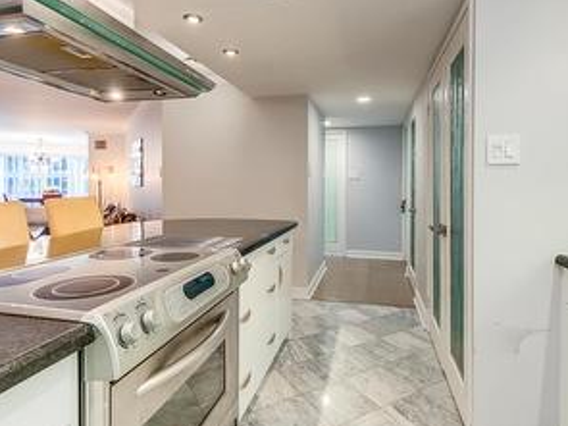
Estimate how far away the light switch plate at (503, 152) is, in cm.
165.6
